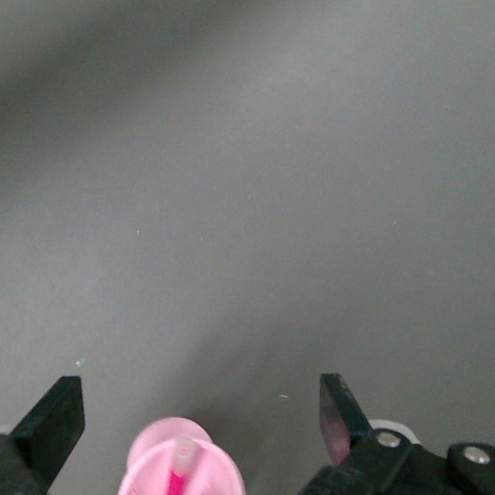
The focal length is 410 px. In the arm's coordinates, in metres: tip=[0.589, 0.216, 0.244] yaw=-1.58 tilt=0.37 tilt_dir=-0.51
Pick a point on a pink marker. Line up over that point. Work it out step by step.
Pink marker: at (186, 446)
Where the gripper would land: (172, 368)
Offset right in the image ≈ 0.006 m
Offset up in the image ≈ -0.052 m
Image right, in the arm's axes = (cos(yaw), sin(yaw)) = (cos(-1.58), sin(-1.58)) = (-0.009, -1.000)
Image up, in the arm's axes = (-sin(yaw), cos(yaw)) = (1.000, -0.009)
Move = offset right × image right + offset up × image up = 0.006 × (-0.009, -1.000) + (-0.052) × (1.000, -0.009) = (-0.052, -0.006) m
Goal = tip + move = (0.589, 0.216) + (-0.052, -0.006) = (0.537, 0.210) m
Length of the move = √((-0.052)² + (-0.006)²) = 0.052 m
Lined up before the move (within 0.02 m)? 0.052 ≥ 0.02, so no
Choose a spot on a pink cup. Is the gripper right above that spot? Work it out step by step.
Pink cup: at (214, 476)
Where the gripper would land: (172, 368)
Offset right in the image ≈ 0.030 m
Offset up in the image ≈ -0.077 m
Image right, in the arm's axes = (cos(yaw), sin(yaw)) = (cos(-1.58), sin(-1.58)) = (-0.009, -1.000)
Image up, in the arm's axes = (-sin(yaw), cos(yaw)) = (1.000, -0.009)
Move = offset right × image right + offset up × image up = 0.030 × (-0.009, -1.000) + (-0.077) × (1.000, -0.009) = (-0.077, -0.029) m
Goal = tip + move = (0.589, 0.216) + (-0.077, -0.029) = (0.512, 0.187) m
Length of the move = √((-0.077)² + (-0.029)²) = 0.082 m
Lined up (within 0.02 m)? 0.082 ≥ 0.02, so no
